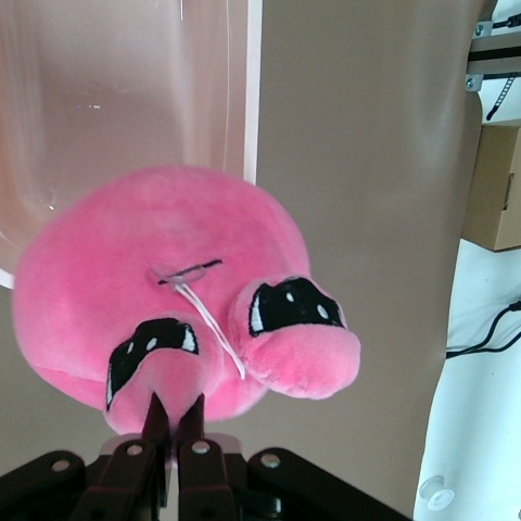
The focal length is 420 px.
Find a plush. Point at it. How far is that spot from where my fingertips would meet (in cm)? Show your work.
Where the fingertips would meet: pixel (177, 415), depth ≈ 16.4 cm
Plush: pixel (160, 294), depth ≈ 19.2 cm
Ahead = object depth - fingertip depth = 19.2 - 16.4 = 2.8 cm
Right of the fingertips ≈ -1.0 cm
Down from the fingertips ≈ -4.5 cm
Straight-line distance = √(ahead² + right² + down²) = √(2.8² + (-1.0)² + (-4.5)²) = 5.4 cm
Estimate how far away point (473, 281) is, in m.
0.668
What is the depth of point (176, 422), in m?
0.141
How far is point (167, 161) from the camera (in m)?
0.467
